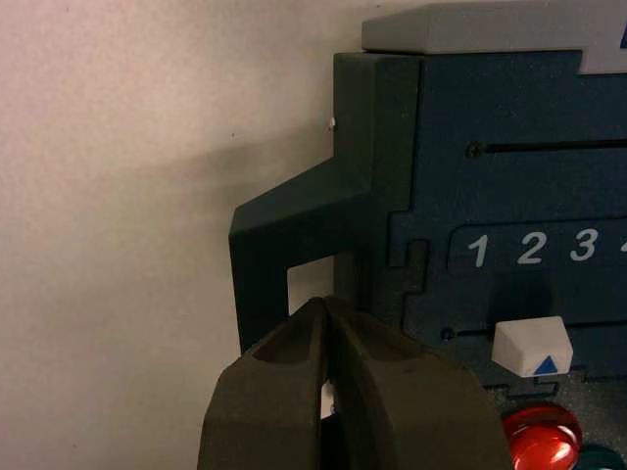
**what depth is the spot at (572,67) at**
That's 9.4cm.

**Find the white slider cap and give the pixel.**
(532,347)

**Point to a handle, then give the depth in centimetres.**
(276,246), 11.4cm

